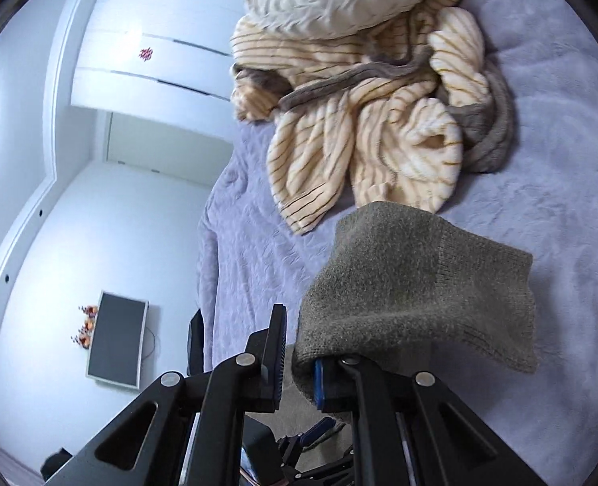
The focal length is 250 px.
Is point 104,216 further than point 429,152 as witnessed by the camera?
Yes

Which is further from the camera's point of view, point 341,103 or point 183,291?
point 183,291

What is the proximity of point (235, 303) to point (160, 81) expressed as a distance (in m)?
1.890

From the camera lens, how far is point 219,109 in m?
1.763

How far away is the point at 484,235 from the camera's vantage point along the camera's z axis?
0.179 metres

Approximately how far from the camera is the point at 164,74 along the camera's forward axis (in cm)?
139.4

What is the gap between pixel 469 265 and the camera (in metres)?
0.103

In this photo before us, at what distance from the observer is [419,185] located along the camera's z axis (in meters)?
0.253

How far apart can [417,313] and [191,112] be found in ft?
7.215

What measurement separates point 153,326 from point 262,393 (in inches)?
77.05

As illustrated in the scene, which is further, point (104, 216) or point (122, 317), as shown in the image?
point (104, 216)

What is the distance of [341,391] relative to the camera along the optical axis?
66 mm

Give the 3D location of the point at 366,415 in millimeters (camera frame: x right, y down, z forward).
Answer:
(18, 44, 50)

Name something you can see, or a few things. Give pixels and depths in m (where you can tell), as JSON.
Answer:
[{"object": "white wardrobe", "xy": [150, 58]}, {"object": "dark flat screen", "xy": [117, 336], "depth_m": 1.314}, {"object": "pale pillow", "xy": [341, 1]}]

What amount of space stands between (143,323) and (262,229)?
4.922 ft

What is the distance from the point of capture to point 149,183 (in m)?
2.346

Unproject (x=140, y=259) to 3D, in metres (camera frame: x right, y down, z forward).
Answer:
(-1.375, 0.138, 1.815)

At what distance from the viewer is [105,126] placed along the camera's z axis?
71.94 inches
